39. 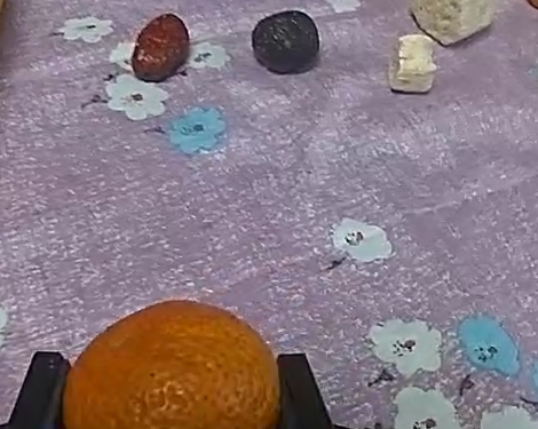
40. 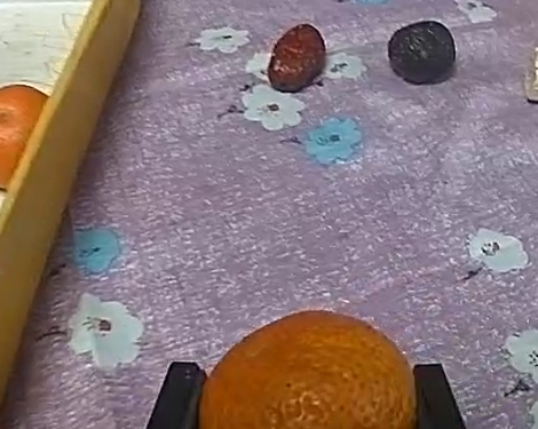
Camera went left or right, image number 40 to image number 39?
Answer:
Right
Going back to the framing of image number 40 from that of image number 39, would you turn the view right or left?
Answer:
Left
